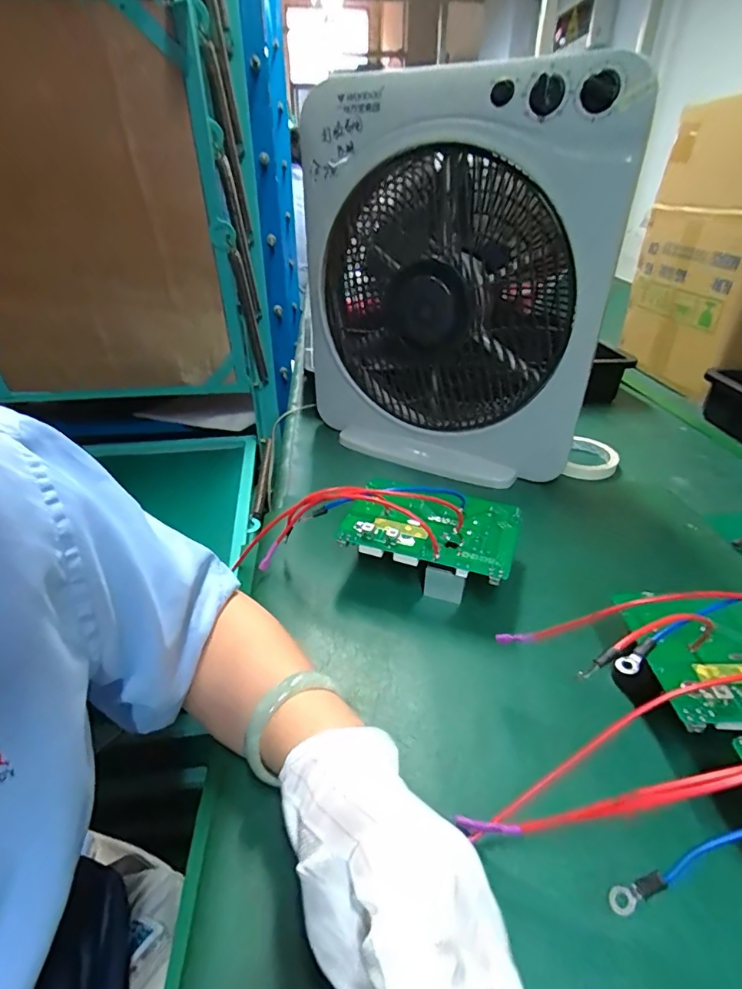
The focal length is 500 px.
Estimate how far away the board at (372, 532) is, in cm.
49.0
